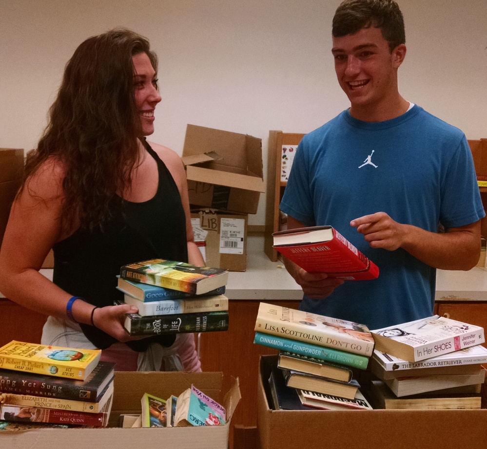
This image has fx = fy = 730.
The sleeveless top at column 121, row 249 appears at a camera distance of 1.65 metres.
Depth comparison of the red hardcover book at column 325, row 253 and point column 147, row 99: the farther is point column 147, row 99.
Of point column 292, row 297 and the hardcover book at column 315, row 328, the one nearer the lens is the hardcover book at column 315, row 328.
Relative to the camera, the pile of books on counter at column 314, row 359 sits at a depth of 1.39 metres.
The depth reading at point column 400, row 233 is 1.66 metres.
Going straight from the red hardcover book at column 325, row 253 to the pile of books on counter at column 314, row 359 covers 0.22 metres.
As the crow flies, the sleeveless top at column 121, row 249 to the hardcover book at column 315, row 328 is 0.51 metres.
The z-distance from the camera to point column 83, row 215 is 1.61 metres.
